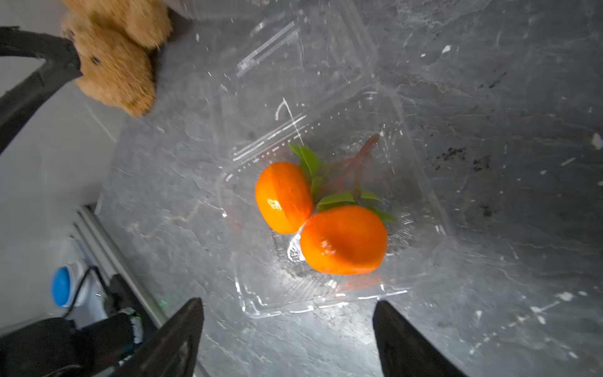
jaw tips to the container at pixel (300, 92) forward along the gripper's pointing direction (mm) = 188
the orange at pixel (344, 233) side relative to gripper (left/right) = right
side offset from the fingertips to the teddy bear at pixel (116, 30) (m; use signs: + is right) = -0.260
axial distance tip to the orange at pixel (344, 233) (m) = 0.048
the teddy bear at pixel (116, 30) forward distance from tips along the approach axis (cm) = 31.2
